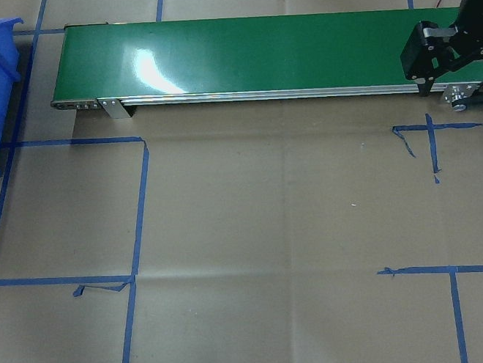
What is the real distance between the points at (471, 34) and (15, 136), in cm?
79.4
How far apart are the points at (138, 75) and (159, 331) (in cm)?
41.4
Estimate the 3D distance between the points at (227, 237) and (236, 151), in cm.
14.6
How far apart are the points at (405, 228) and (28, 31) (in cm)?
80.0
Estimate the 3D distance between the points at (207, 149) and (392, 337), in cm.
41.7
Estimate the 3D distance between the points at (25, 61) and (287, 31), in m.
0.509
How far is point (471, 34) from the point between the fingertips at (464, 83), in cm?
12.3
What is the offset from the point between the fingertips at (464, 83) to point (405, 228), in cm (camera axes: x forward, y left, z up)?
25.4, -0.1, -20.0
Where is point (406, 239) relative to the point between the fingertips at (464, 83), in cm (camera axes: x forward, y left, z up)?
24.7, -0.1, -21.6
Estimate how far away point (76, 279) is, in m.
0.799
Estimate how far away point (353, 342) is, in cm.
74.0
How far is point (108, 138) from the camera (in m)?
0.903
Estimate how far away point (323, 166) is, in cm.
85.9
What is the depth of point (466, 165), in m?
0.843
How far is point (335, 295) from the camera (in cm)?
77.1
